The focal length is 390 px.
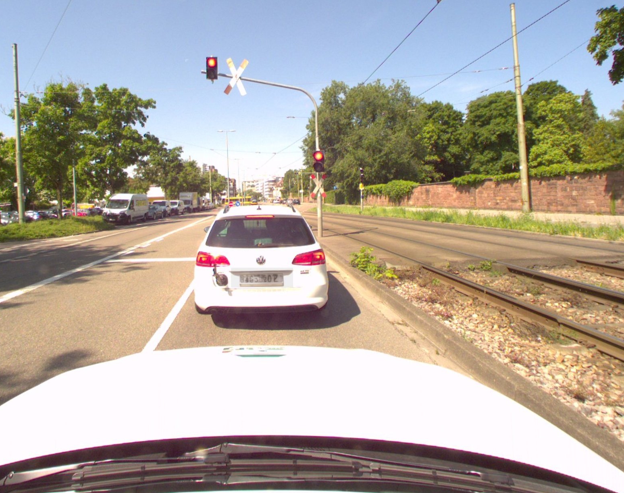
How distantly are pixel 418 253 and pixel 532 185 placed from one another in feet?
52.7

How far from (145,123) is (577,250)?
109ft

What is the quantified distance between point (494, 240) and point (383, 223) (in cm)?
858

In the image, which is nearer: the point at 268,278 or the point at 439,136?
the point at 268,278

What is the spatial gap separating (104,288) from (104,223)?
2136cm

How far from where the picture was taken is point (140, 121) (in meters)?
32.2

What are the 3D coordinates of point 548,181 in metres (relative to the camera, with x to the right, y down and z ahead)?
(11.36, -3.31, 21.15)

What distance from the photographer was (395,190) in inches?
1565

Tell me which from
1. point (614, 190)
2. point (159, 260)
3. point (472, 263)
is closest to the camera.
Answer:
point (472, 263)

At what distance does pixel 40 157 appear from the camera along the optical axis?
20764mm

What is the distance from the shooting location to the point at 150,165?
142ft

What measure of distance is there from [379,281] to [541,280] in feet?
9.02

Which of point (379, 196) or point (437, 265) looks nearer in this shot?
point (437, 265)

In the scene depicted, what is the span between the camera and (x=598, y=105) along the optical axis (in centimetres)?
8015

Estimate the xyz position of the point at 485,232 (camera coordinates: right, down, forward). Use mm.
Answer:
(5608, -551, 14240)

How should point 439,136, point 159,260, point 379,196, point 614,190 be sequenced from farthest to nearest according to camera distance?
point 439,136, point 379,196, point 614,190, point 159,260

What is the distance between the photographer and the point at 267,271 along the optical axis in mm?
4560

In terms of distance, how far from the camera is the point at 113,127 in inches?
1202

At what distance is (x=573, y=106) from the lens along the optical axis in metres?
71.8

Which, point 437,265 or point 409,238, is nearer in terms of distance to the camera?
point 437,265

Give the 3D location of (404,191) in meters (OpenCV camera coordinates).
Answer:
(8.48, -5.35, 39.04)

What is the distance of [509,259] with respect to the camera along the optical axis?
8.80 m

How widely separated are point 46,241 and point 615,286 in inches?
775
